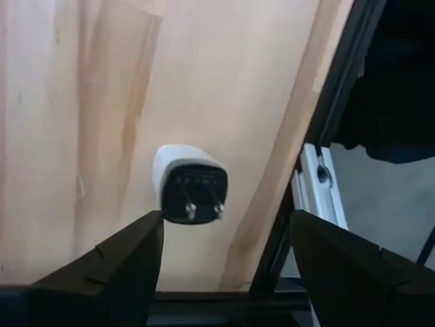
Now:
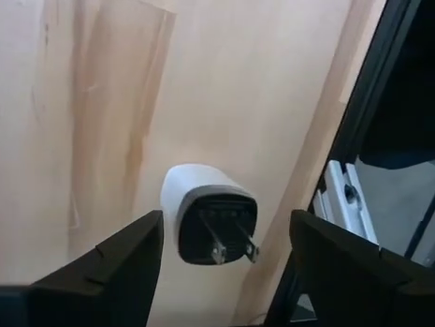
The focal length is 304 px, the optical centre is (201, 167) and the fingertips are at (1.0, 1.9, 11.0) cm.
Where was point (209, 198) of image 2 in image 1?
[185, 168]
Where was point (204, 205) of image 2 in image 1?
[181, 173]
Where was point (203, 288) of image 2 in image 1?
[189, 252]
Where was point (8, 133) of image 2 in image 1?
[28, 115]
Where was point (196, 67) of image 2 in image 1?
[181, 62]
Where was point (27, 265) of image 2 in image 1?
[42, 227]
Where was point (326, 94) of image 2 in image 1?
[300, 83]
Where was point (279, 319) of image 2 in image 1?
[263, 288]
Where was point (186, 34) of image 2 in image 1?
[171, 34]
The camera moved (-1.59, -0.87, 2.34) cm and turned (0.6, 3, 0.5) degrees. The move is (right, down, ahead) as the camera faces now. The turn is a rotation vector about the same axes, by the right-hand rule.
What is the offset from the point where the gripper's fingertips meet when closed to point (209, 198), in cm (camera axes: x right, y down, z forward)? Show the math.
In image 1: (185, 168)
Lens distortion: small
With the camera's turn undone = (185, 168) rotated by (-0.6, -3, -0.5) degrees = (169, 171)
Parallax in x = 169 - 209 = -40 px
Pixels from centre = 169 - 201 = -32 px
Depth = (focal length × move right - pixels from centre × move ahead) / parallax = (304 × (-1.59) - (-32) × 2.34) / (-40) = (-483.36 - (-74.88)) / (-40) = -408.48 / (-40) = 10.2 cm
Right of the camera = (x - centre x) × depth / focal length = (209 - 201) × 10.2 / 304 = 0.3 cm
Down from the camera = (y - centre y) × depth / focal length = (198 - 167) × 10.2 / 304 = 1.0 cm
From the fingertips = (right, down, depth) - fingertips = (0.3, 1.0, 10.2) - (1.0, 1.9, 11.0) = (-0.7, -0.9, -0.8) cm
Between the fingers? maybe
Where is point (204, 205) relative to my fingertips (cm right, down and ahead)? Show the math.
In image 1: (181, 173)
Lens distortion: small
With the camera's turn undone = (181, 173) rotated by (-0.6, -3, -0.5) degrees = (165, 176)
Parallax in x = 165 - 204 = -39 px
Pixels from centre = 165 - 201 = -36 px
Depth = (focal length × move right - pixels from centre × move ahead) / parallax = (304 × (-1.59) - (-36) × 2.34) / (-39) = (-483.36 - (-84.24)) / (-39) = -399.12 / (-39) = 10.2 cm
Right of the camera = (x - centre x) × depth / focal length = (204 - 201) × 10.2 / 304 = 0.1 cm
Down from the camera = (y - centre y) × depth / focal length = (205 - 167) × 10.2 / 304 = 1.3 cm
From the fingertips = (right, down, depth) - fingertips = (0.1, 1.3, 10.2) - (1.0, 1.9, 11.0) = (-0.9, -0.6, -0.8) cm
Between the fingers? yes
